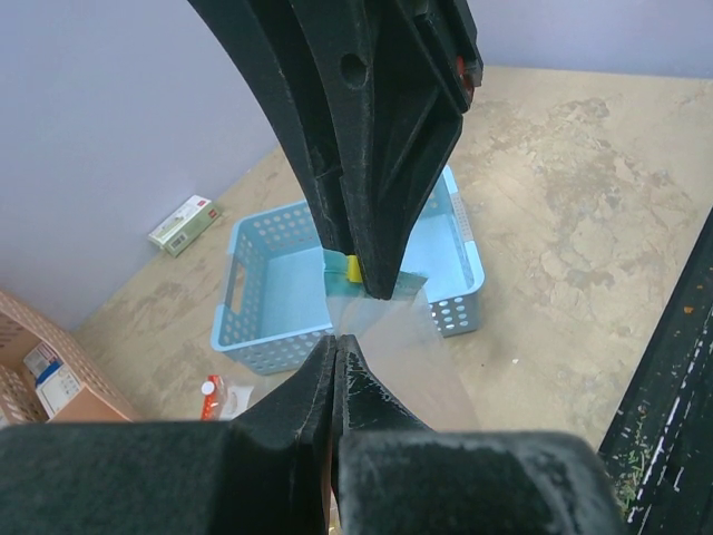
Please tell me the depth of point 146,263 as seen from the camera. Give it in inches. 29.3
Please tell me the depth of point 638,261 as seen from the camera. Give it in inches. 18.4
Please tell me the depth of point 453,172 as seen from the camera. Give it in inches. 25.5
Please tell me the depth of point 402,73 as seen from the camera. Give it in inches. 5.9
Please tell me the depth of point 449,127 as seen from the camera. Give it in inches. 6.7
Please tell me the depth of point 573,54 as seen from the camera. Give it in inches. 29.0
